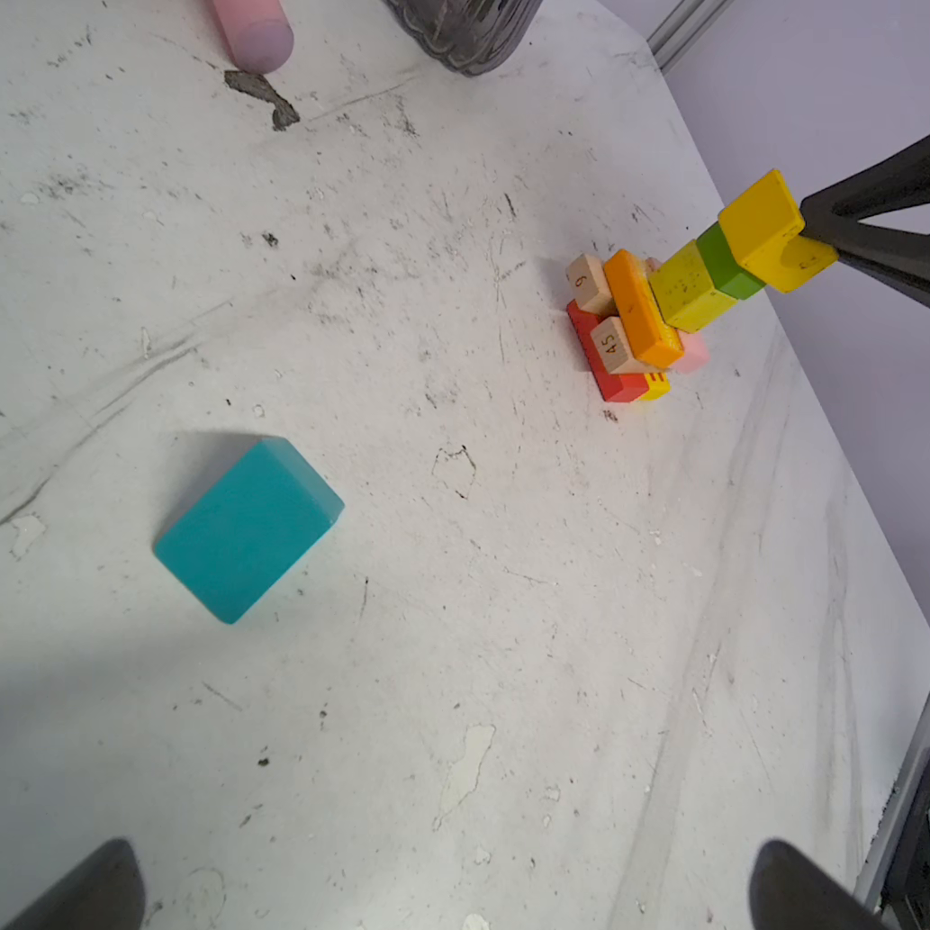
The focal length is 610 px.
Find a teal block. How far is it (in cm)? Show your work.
Pixel: (266, 510)
Edge pixels: (210, 488), (290, 567)
Size in the image = √((290 − 210)² + (567 − 488)²) = 112 px
Physical size ≈ 2.9 cm
Depth = focal length × physical size / size in the image = 610 × 2.9 / 112 = 15.8 cm
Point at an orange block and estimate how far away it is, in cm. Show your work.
Pixel: (657, 346)
Edge pixels: (611, 257), (668, 367)
Size in the image = √((668 − 611)² + (367 − 257)²) = 124 px
Physical size ≈ 6.4 cm
Depth = focal length × physical size / size in the image = 610 × 6.4 / 124 = 31.5 cm
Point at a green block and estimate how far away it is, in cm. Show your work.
Pixel: (735, 282)
Edge pixels: (701, 235), (748, 298)
Size in the image = √((748 − 701)² + (298 − 235)²) = 79 px
Physical size ≈ 3.9 cm
Depth = focal length × physical size / size in the image = 610 × 3.9 / 79 = 30.1 cm
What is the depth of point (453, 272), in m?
0.300
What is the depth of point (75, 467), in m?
0.161
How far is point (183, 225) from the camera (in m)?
0.210
